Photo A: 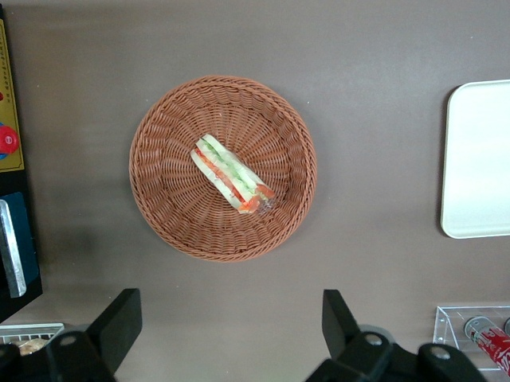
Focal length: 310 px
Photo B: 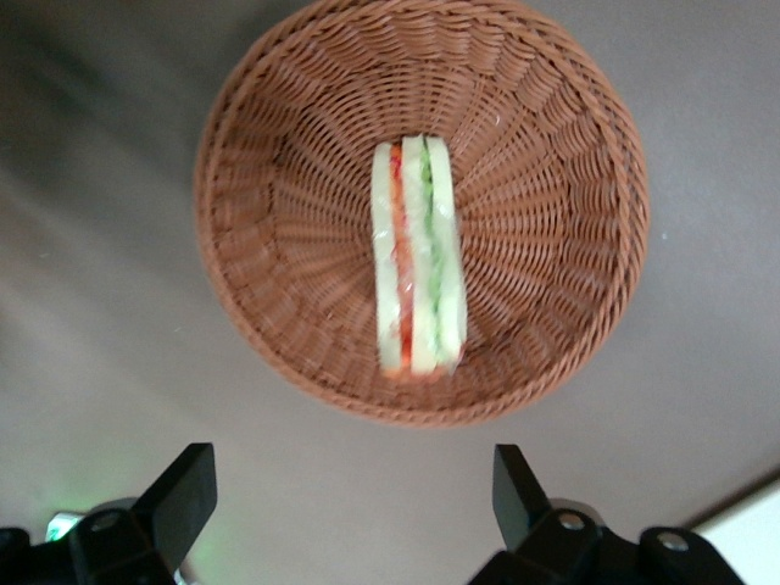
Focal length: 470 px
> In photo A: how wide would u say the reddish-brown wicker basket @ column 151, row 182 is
29 cm
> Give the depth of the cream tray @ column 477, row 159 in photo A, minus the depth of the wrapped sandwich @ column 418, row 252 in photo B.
25 cm
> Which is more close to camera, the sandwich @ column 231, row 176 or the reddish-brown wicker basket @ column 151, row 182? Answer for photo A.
the sandwich
